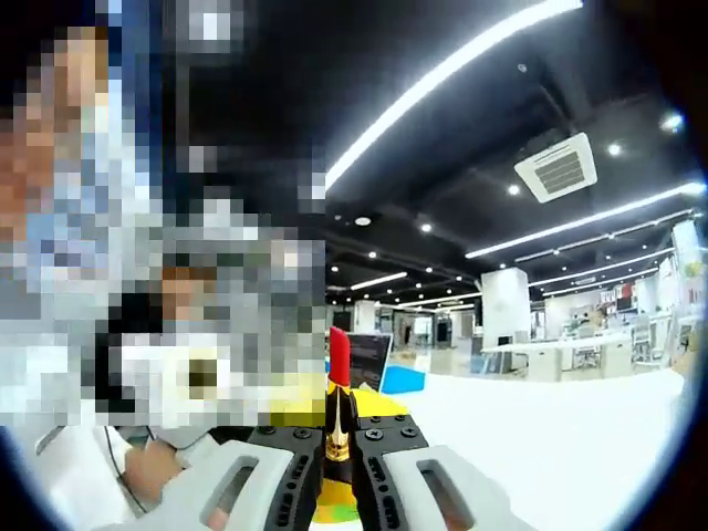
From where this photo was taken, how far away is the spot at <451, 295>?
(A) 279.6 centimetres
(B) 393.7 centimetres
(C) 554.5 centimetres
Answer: (C) 554.5 centimetres
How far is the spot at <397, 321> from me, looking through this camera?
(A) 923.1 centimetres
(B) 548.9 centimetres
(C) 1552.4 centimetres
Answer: (B) 548.9 centimetres
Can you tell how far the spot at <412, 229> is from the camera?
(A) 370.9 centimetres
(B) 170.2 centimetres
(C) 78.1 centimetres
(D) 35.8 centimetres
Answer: (A) 370.9 centimetres
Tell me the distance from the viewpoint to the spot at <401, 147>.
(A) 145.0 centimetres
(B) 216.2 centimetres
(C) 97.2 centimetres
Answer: (B) 216.2 centimetres
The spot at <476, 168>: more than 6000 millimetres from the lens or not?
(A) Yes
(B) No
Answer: (B) No
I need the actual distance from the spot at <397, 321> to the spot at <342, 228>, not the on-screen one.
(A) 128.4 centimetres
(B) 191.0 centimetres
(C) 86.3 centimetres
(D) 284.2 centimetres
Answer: (D) 284.2 centimetres
